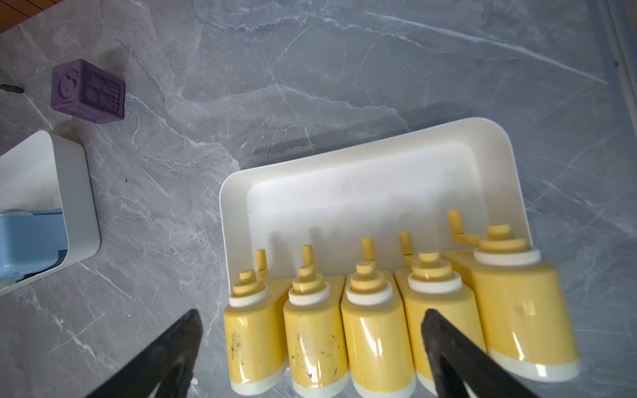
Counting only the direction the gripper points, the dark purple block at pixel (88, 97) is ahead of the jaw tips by 25.8 cm.
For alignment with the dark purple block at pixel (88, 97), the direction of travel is left.
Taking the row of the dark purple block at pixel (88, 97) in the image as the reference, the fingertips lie below it.
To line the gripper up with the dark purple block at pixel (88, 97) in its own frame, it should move 30.3 cm left and 6.3 cm up.
